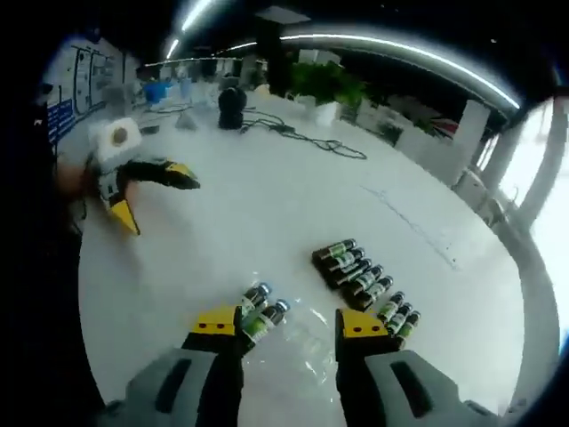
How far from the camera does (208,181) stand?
0.310 metres

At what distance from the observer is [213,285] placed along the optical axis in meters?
0.179

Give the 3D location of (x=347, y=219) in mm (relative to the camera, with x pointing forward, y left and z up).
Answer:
(313, -90, -1)

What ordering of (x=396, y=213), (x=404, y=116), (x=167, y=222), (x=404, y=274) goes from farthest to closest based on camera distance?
(x=404, y=116) → (x=396, y=213) → (x=404, y=274) → (x=167, y=222)

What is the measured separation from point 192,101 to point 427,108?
4.373 metres

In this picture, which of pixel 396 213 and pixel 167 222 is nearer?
pixel 167 222

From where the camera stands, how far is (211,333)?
0.234 ft

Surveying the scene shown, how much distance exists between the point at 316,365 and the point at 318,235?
0.176 metres

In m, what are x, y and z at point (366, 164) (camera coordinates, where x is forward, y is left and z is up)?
(0.537, -0.223, 0.170)

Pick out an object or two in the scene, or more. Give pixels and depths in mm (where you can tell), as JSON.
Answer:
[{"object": "black cable", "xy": [313, 139]}, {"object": "white desk", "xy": [267, 196], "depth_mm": 312}, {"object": "clear plastic tray-like box", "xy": [298, 334]}, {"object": "green plant", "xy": [329, 82], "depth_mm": 611}]

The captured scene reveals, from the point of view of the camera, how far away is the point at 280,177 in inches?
14.36

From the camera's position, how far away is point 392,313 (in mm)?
179

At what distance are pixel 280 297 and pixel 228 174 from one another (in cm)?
25.0

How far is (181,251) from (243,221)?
96mm

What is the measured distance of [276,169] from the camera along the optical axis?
0.387 metres

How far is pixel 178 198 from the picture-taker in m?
0.262

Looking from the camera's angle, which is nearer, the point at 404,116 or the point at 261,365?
the point at 261,365

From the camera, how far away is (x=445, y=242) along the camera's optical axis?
339mm
